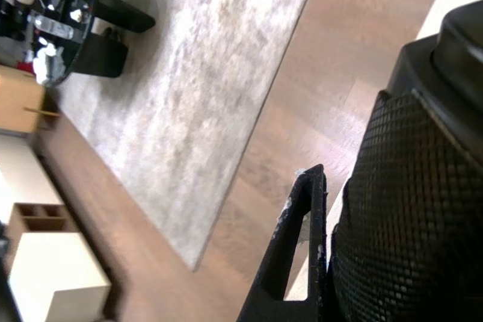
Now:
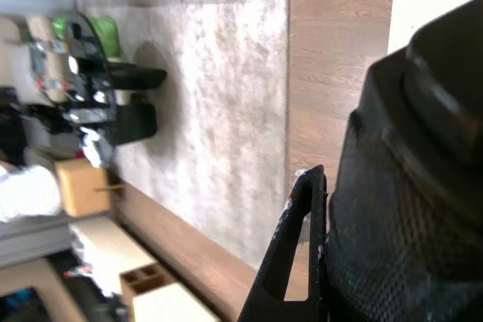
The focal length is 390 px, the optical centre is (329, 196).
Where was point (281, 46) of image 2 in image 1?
[281, 41]
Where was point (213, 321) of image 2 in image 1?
[103, 284]
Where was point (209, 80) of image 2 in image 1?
[196, 46]
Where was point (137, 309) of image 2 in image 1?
[21, 247]
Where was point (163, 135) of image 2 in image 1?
[126, 80]
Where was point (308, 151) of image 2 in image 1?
[270, 146]
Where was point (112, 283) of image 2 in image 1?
[1, 211]
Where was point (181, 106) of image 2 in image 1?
[157, 59]
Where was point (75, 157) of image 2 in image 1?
[15, 66]
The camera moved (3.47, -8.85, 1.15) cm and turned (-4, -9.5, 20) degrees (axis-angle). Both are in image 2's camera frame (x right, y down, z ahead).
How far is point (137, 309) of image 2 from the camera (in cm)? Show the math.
Same point in image 1: (21, 247)
Lens distortion: small
Corrected for the turn = (21, 247) rotated by (4, 9.5, -20) degrees = (143, 296)
Parallax in y = 296 - 309 = -13 px
Pixels from centre = 296 - 196 = 100 px
Depth = (focal length · move down - pixels from centre · move ahead) / parallax = (390 · (-8.85) - 100 · 1.15) / (-13) = (-3451.5 - 115) / (-13) = -3566.5 / (-13) = 274.3 cm
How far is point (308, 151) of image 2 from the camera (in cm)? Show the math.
Same point in image 1: (270, 146)
Lens distortion: small
Corrected for the turn = (270, 146) rotated by (4, 9.5, -20) degrees = (315, 132)
Parallax in y = 132 - 151 = -19 px
Pixels from centre = 132 - 196 = -64 px
Depth = (focal length · move down - pixels from centre · move ahead) / parallax = (390 · (-8.85) - (-64) · 1.15) / (-19) = (-3451.5 - (-73.6)) / (-19) = -3377.9 / (-19) = 177.8 cm
